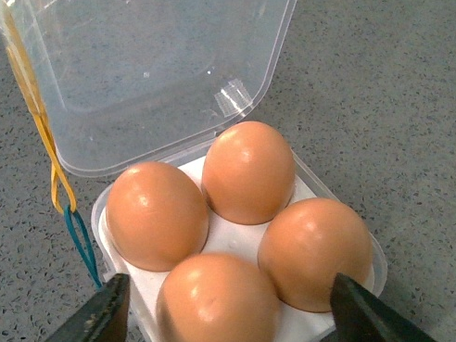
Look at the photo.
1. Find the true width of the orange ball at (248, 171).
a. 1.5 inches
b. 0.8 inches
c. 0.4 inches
a
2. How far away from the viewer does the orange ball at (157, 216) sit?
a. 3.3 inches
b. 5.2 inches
b
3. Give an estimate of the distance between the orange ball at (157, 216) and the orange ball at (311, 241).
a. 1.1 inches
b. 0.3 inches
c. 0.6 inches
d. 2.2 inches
d
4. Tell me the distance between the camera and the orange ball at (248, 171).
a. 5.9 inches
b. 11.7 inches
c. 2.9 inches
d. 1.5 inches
a
